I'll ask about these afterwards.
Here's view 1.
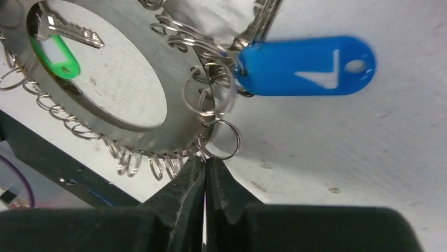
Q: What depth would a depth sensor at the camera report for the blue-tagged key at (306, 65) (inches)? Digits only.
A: 3.8
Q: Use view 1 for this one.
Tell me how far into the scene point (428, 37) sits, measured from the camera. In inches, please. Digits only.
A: 3.1
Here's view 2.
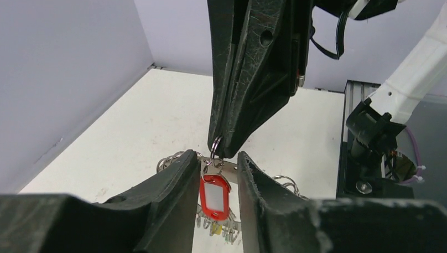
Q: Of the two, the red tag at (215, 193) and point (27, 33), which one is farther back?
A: point (27, 33)
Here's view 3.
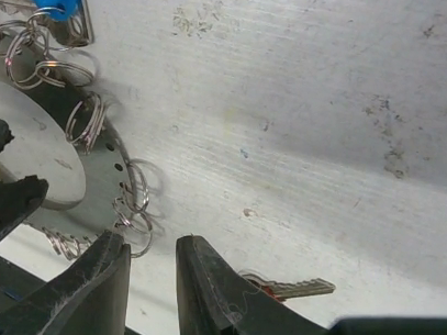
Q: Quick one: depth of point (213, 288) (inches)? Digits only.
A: 3.7
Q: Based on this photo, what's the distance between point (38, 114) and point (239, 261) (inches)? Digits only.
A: 4.6
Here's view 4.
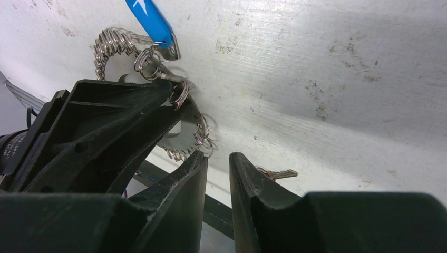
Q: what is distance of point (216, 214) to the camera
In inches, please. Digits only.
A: 15.2
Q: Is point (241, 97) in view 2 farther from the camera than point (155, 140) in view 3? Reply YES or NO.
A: NO
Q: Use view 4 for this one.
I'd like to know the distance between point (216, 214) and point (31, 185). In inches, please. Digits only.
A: 11.7
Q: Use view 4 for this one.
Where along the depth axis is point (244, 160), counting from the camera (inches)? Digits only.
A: 4.6
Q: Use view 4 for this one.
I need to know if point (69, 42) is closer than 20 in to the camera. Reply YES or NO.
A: YES
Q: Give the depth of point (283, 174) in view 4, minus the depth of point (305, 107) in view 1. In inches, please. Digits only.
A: 3.7
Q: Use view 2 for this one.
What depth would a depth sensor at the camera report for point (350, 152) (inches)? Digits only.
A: 20.9
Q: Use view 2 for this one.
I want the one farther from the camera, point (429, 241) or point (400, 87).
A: point (400, 87)
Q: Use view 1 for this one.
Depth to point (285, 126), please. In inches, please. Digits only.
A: 4.9
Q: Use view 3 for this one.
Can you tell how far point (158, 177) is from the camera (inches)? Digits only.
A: 8.2
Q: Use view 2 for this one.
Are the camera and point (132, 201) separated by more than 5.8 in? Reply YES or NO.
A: NO
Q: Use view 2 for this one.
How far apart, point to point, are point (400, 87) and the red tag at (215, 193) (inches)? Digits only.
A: 15.6
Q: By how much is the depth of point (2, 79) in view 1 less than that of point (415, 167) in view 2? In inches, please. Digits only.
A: 11.5
